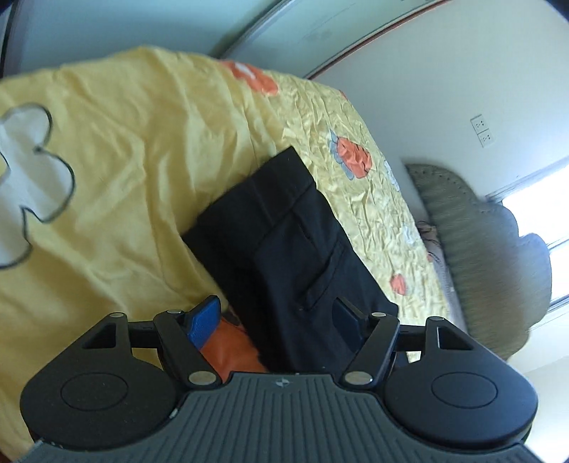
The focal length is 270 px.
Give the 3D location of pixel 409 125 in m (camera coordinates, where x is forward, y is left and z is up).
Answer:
(1.291, -0.738, 0.656)

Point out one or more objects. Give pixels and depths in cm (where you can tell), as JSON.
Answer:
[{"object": "yellow bedspread", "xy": [124, 159], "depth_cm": 13.9}, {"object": "green padded headboard", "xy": [480, 267], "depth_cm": 137.0}, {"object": "black pants", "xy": [284, 249]}]

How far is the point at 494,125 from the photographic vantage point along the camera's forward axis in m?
1.036

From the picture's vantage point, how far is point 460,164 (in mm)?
1239

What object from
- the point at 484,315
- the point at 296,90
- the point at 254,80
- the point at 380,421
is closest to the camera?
the point at 380,421

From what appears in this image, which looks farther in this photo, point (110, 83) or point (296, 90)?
point (296, 90)

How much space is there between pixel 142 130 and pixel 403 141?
60.06 inches

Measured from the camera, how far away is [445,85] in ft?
3.560

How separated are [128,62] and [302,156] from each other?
228 millimetres

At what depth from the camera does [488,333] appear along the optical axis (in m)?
1.494

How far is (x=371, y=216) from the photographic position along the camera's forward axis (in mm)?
464

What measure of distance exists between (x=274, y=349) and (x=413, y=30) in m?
1.686

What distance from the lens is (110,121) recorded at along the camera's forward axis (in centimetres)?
13.7

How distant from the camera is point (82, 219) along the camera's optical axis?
110 mm

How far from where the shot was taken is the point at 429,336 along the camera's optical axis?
7.3 cm

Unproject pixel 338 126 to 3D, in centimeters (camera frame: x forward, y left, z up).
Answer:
(49.7, -11.6, 23.0)

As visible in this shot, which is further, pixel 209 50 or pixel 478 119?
pixel 478 119

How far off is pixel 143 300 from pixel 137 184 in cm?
7.0
